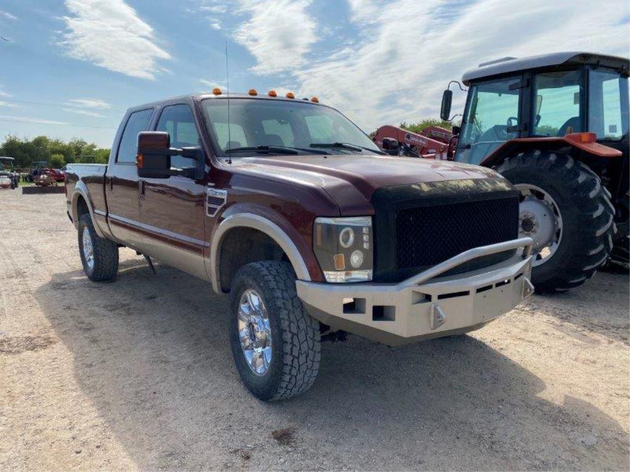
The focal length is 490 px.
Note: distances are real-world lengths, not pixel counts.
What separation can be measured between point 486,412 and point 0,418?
2.91 m

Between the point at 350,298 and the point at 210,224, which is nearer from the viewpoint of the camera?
the point at 350,298

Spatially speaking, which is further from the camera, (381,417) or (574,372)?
(574,372)

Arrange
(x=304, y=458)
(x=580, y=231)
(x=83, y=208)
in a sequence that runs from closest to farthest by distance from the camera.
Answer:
(x=304, y=458), (x=580, y=231), (x=83, y=208)

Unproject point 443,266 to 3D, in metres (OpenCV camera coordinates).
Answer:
(0.68, 0.16, 2.62)

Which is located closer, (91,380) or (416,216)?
(416,216)

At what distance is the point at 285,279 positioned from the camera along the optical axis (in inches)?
115

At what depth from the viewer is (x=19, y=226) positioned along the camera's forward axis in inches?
428

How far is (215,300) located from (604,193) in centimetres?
422

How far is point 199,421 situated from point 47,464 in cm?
79

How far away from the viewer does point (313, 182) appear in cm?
280

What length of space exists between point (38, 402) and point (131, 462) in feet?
3.23

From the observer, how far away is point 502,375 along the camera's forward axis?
354cm

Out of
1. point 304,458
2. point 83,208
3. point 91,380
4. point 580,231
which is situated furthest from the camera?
point 83,208

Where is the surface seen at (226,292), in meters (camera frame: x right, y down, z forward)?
(-0.65, 0.42, 3.61)

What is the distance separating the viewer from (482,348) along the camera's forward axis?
4.02 meters

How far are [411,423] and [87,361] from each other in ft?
7.92

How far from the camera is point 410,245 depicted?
9.02 feet

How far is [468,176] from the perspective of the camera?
320 centimetres

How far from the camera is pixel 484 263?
3.16 m

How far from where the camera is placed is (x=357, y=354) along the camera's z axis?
12.7ft

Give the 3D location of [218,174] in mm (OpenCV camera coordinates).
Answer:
(-676, -430, 3473)

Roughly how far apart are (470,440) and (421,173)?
1.56 metres
